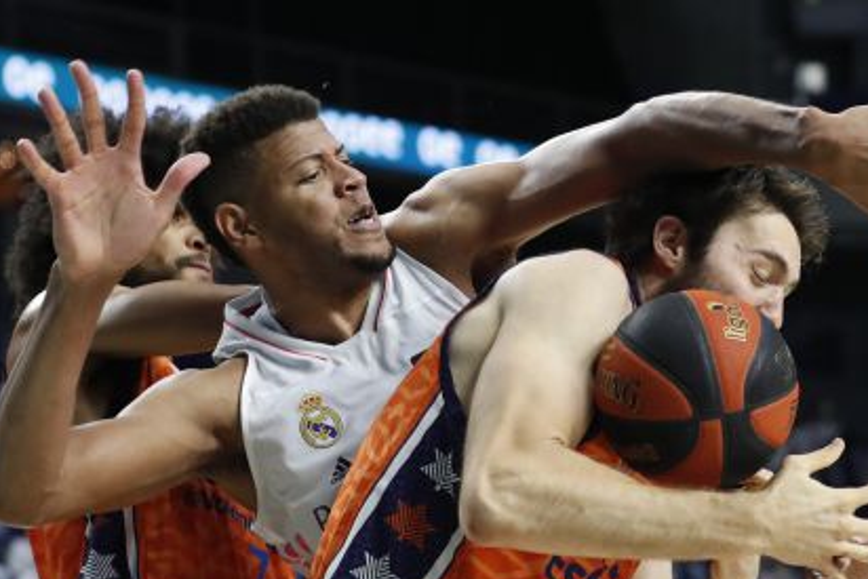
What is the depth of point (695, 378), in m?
2.797
